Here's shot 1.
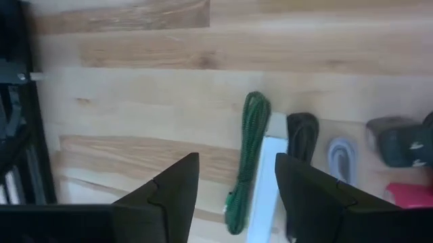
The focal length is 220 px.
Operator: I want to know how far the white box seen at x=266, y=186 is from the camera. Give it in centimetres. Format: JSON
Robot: {"estimate_cm": 15.9}
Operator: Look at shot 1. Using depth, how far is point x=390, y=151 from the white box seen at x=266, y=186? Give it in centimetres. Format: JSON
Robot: {"estimate_cm": 9.9}
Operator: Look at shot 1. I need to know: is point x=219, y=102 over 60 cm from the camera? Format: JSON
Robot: {"estimate": false}
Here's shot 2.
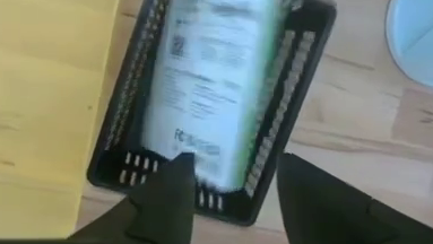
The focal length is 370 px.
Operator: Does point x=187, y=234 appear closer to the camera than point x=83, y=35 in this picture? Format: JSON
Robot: {"estimate": true}
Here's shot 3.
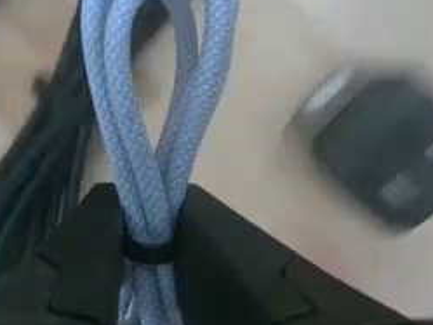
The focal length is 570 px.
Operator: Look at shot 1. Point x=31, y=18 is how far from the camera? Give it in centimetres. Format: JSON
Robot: {"estimate_cm": 31.1}
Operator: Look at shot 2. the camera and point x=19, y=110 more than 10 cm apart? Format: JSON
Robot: {"estimate": true}
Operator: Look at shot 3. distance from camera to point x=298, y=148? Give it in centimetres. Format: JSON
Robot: {"estimate_cm": 18.0}
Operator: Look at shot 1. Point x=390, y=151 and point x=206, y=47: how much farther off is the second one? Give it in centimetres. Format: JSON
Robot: {"estimate_cm": 7.0}
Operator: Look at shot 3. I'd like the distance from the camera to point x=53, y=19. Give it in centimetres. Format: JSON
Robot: {"estimate_cm": 16.9}
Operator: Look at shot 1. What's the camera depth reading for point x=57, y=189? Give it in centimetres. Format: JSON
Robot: {"estimate_cm": 38.4}
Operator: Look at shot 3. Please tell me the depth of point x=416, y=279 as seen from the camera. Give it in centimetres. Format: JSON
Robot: {"estimate_cm": 19.0}
